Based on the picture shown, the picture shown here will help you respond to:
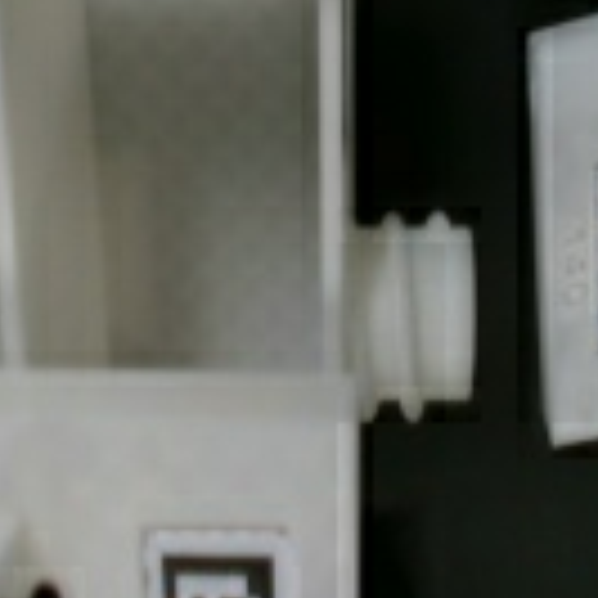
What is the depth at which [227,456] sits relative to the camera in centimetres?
12.6

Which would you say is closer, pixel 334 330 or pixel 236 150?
pixel 334 330

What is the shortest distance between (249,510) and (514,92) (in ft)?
0.278

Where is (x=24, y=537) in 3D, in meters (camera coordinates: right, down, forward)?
(-0.048, 0.024, 0.134)

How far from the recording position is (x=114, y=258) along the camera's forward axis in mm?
181

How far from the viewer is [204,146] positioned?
0.570 ft

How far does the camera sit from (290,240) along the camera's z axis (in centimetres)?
17.6

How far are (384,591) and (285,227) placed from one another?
0.063 m

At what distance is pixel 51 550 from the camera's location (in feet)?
0.439

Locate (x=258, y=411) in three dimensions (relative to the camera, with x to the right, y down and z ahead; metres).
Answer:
(-0.007, 0.011, 0.126)

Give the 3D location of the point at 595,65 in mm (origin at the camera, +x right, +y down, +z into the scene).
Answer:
(65, -29, 149)

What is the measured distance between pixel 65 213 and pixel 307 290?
5.6 cm

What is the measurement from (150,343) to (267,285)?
31 mm

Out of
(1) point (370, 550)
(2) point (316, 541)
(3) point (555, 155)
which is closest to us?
(2) point (316, 541)

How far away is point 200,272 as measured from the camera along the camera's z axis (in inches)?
7.08

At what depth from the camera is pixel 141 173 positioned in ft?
0.581

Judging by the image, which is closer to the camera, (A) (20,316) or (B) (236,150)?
(A) (20,316)

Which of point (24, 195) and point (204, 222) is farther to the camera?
point (204, 222)

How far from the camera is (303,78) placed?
0.168 metres

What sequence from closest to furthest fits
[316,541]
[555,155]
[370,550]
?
[316,541] → [555,155] → [370,550]

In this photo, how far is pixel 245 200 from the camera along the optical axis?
17.5 cm

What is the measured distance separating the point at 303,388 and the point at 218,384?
15 mm

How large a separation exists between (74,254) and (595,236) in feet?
0.382
